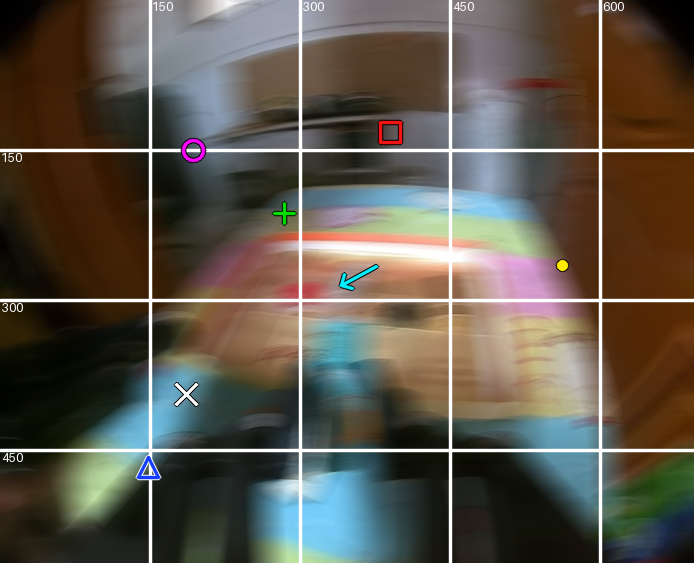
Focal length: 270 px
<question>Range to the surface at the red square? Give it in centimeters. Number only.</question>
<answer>176.0</answer>
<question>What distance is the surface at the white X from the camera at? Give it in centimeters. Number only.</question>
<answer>22.5</answer>
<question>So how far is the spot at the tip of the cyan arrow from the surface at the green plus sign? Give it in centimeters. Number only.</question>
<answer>30.8</answer>
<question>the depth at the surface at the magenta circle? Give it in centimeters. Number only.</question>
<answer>228.9</answer>
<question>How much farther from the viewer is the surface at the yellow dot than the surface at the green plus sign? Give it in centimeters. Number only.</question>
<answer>18.8</answer>
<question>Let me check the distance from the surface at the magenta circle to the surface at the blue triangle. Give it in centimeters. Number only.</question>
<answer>307.0</answer>
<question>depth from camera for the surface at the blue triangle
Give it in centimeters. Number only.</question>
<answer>4.5</answer>
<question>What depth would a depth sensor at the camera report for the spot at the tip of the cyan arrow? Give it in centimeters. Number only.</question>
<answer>29.7</answer>
